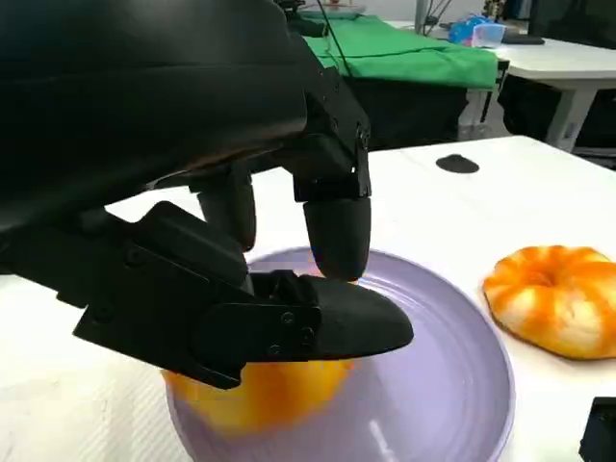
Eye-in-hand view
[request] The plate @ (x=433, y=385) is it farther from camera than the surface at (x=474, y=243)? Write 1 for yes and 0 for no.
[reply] 0
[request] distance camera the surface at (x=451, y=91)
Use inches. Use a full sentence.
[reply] The surface at (x=451, y=91) appears at a camera distance of 32.0 inches.
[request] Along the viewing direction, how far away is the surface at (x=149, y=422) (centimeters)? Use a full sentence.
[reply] From the viewpoint of this photo, the surface at (x=149, y=422) is 21.4 centimeters away.
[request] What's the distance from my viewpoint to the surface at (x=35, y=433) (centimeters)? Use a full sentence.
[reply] From the viewpoint of this photo, the surface at (x=35, y=433) is 20.6 centimeters away.
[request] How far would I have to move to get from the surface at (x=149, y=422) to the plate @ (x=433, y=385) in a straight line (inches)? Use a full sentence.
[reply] The straight-line distance between the surface at (x=149, y=422) and the plate @ (x=433, y=385) is 6.7 inches.
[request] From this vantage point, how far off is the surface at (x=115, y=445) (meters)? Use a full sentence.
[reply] The surface at (x=115, y=445) appears at a camera distance of 0.202 meters.
